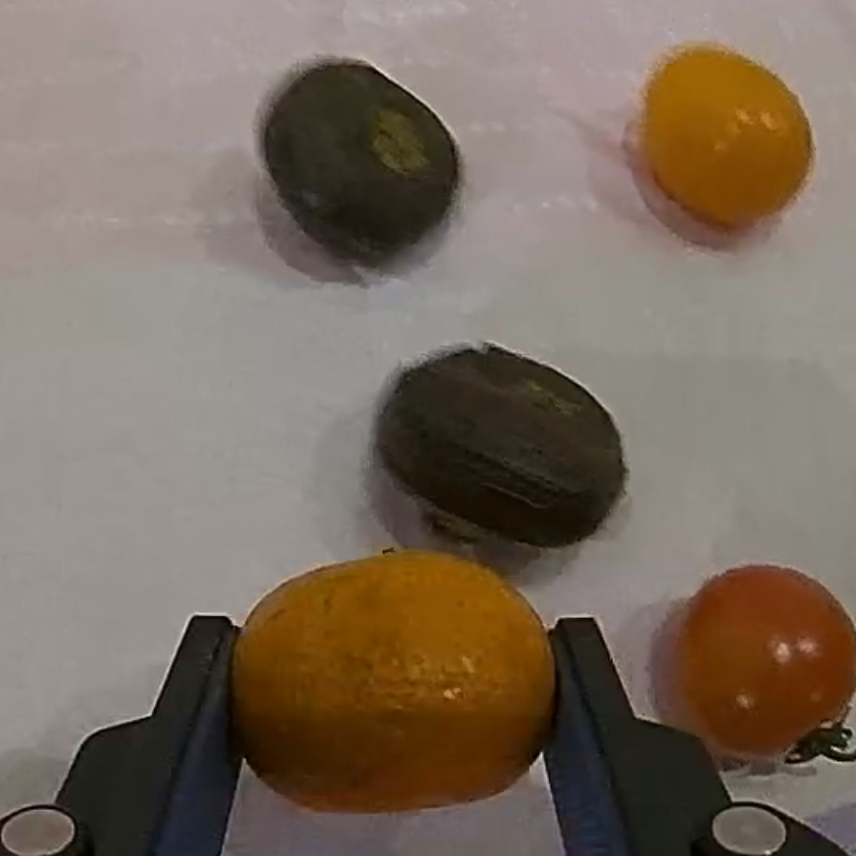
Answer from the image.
**If an editor dragged the two together until they overlapped, respecting occlusion by depth, which of the mandarin seen at [396, 684] or the smooth orange fruit seen at [727, 136] would stay fully visible?**
The mandarin.

**Suppose the frame were flipped horizontally; would the mandarin seen at [396, 684] then be rightward of the smooth orange fruit seen at [727, 136]?**
Yes.

**If you walked around to the far side and faced the camera, would the mandarin seen at [396, 684] be on your right or left relative to the smooth orange fruit seen at [727, 136]?**
Right.

**Moving at the same steady speed straight from the camera, which could the gripper reach first, the smooth orange fruit seen at [727, 136] or the mandarin seen at [396, 684]?**
The mandarin.

